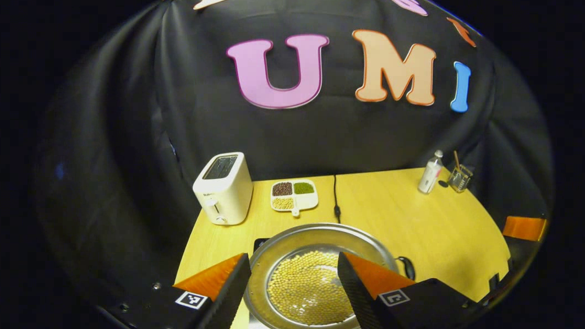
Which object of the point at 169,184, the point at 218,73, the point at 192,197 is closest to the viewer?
the point at 218,73

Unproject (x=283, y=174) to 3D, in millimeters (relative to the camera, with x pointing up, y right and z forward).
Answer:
(-43, -33, 658)

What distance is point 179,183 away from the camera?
60.7 centimetres

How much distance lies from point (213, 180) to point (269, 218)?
20.8 centimetres

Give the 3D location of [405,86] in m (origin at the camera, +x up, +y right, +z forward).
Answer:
(0.322, 0.388, 0.464)

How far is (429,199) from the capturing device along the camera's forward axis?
1.647 feet

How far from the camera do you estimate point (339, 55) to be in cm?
43.4

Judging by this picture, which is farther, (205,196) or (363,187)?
(363,187)

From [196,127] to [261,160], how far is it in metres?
0.28

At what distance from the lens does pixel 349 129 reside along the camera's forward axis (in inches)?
22.32

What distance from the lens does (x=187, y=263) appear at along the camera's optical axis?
0.34 metres

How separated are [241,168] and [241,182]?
51 mm

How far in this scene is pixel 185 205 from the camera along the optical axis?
0.63m

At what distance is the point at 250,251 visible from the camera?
15.29 inches

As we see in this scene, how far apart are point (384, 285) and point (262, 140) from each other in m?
0.57

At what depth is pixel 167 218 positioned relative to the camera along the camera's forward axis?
0.50 m

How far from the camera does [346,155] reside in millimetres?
623

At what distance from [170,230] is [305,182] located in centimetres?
56.3

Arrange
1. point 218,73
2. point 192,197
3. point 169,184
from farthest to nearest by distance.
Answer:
point 192,197 → point 169,184 → point 218,73

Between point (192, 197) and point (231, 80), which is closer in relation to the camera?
point (231, 80)

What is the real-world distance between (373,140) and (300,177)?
32.0 cm

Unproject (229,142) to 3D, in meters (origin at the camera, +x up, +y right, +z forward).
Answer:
(0.093, -0.220, 0.590)
